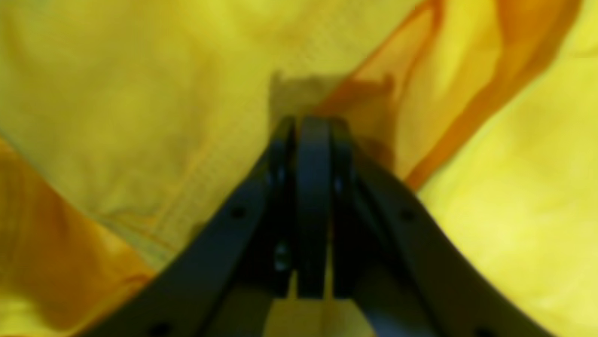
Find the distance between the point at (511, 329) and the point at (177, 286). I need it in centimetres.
5.1 cm.
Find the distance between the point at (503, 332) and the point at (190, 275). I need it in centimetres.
4.9 cm.
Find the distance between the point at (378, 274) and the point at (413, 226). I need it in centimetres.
1.2 cm.
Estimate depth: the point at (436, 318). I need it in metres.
0.059 m.
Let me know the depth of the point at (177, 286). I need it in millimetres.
67 mm.
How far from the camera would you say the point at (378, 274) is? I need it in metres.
0.080 m.
